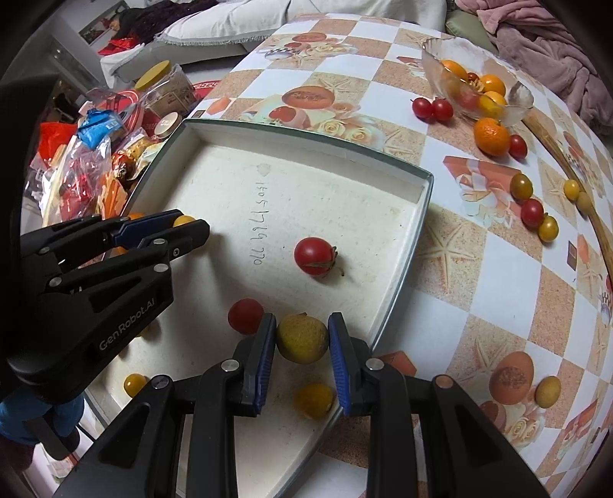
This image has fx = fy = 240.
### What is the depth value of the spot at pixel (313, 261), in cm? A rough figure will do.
Around 13 cm

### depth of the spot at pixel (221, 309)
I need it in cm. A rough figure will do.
Around 15 cm

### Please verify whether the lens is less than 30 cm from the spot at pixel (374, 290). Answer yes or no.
Yes

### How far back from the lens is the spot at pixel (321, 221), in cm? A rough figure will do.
Around 15 cm

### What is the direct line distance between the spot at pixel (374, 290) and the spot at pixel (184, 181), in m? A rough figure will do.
Around 0.18 m

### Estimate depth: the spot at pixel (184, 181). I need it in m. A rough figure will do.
Around 0.19 m

